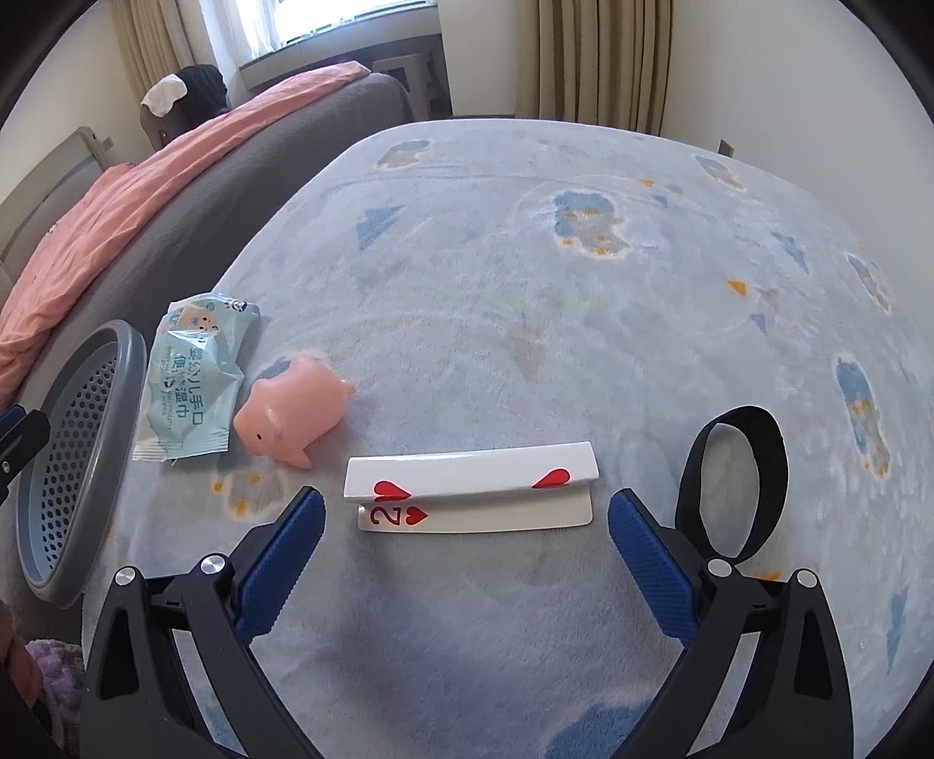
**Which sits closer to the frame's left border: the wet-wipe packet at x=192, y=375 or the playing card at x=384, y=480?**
the wet-wipe packet

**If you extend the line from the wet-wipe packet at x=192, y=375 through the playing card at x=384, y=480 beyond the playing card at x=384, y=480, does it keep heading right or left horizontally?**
right

